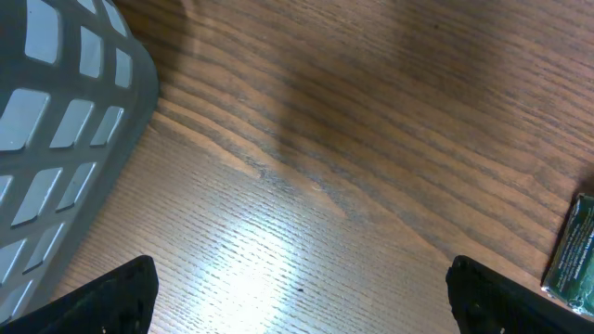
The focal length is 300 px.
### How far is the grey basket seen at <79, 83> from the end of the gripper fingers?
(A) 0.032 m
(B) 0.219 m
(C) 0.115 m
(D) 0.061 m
C

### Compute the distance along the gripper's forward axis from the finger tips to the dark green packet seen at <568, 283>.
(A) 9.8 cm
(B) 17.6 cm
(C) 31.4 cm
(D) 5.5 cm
D

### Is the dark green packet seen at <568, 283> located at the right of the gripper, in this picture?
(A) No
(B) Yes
B

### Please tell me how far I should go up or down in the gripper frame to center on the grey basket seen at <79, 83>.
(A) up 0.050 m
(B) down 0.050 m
A

